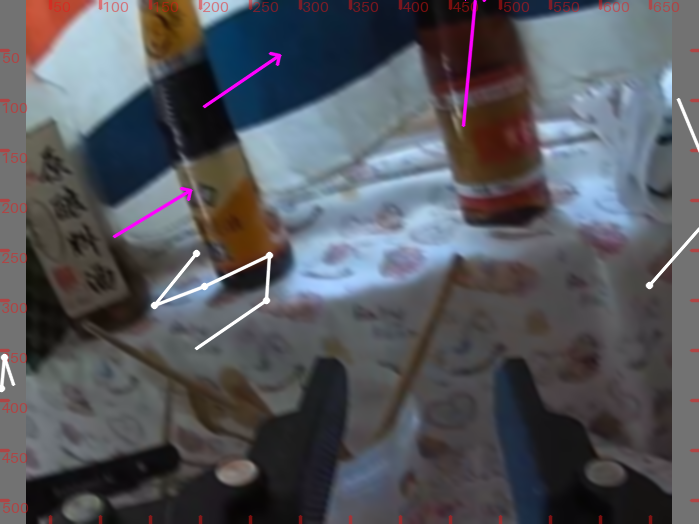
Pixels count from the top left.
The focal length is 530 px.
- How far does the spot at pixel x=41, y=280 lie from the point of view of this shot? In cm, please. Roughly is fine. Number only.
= 39
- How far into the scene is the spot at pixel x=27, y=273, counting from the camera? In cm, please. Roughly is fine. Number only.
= 37
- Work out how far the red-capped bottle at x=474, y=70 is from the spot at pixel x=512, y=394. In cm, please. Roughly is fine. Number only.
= 24
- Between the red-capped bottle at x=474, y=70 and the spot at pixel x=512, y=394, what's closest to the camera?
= spot at pixel x=512, y=394
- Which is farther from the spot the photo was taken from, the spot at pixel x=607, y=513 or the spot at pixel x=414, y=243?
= spot at pixel x=414, y=243
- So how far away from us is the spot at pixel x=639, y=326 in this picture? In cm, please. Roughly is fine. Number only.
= 29
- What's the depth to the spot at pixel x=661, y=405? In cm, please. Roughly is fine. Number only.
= 32
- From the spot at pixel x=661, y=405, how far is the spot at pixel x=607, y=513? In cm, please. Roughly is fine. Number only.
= 32
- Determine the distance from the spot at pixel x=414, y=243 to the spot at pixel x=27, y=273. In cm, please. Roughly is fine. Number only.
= 31
